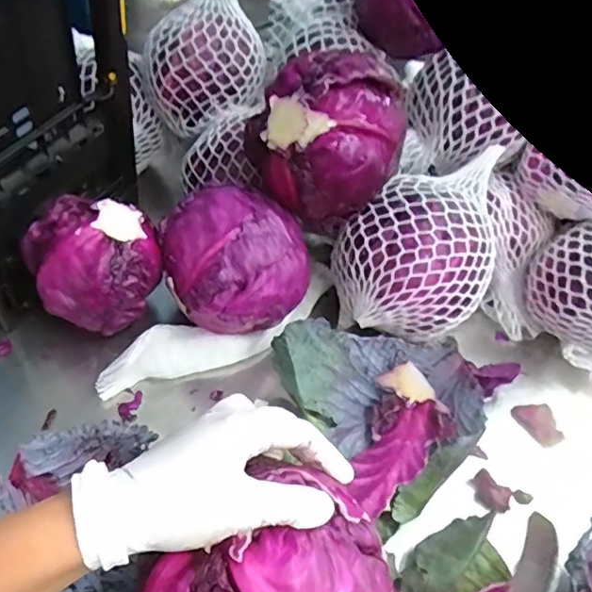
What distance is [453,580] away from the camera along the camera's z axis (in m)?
0.368

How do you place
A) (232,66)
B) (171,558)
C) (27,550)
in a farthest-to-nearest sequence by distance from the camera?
(232,66) → (171,558) → (27,550)

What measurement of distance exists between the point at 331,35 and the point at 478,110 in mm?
154

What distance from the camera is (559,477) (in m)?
0.472

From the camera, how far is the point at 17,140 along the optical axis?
0.418 meters

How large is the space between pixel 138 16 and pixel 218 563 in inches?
31.24

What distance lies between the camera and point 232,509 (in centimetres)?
24.5

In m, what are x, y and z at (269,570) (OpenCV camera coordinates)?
(-0.012, 0.129, 0.242)

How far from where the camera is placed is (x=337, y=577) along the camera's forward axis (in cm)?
25.2

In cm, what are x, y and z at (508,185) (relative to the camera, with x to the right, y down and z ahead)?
(19.9, -10.2, 56.3)

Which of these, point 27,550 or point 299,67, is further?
point 299,67

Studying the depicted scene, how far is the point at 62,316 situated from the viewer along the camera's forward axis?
0.435 metres

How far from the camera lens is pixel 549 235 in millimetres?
558

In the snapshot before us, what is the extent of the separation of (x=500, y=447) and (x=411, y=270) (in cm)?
17.4

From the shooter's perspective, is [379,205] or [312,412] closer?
[312,412]

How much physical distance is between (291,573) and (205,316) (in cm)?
23.4

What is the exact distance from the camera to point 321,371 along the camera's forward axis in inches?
17.39

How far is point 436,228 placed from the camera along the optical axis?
0.459 metres

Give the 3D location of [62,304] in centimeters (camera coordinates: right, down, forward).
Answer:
(-19.0, 0.7, 42.0)

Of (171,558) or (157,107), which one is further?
(157,107)

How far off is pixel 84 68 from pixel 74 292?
0.283 m

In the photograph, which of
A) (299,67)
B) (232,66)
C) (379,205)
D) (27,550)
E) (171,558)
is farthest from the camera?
(232,66)

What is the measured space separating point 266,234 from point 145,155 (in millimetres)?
247
